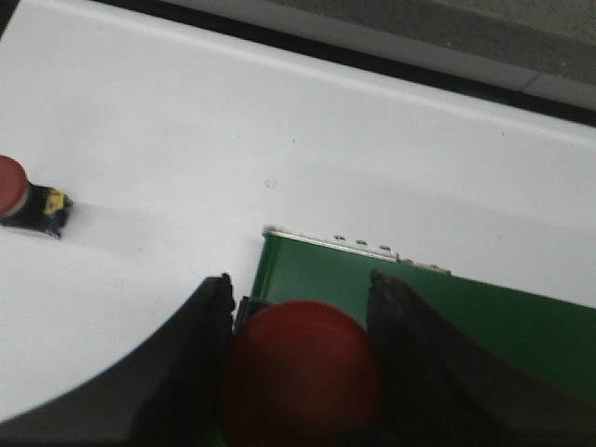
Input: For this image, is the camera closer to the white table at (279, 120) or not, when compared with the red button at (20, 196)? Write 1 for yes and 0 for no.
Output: 0
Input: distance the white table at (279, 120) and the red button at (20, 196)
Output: The distance of the white table at (279, 120) from the red button at (20, 196) is about 0.187 metres.
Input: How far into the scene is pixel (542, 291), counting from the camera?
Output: Pixel (542, 291) appears at a camera distance of 0.348 metres.
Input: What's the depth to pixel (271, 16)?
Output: Pixel (271, 16) lies at roughly 0.357 metres from the camera.
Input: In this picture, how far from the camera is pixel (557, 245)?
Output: The distance from the camera to pixel (557, 245) is 0.360 metres.
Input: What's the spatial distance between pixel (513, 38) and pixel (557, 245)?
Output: distance from pixel (513, 38) to pixel (557, 245) is roughly 0.162 metres
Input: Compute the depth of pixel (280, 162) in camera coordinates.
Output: From the viewpoint of this photo, pixel (280, 162) is 0.354 metres away.
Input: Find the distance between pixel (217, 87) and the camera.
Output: The camera is separated from pixel (217, 87) by 0.366 metres.
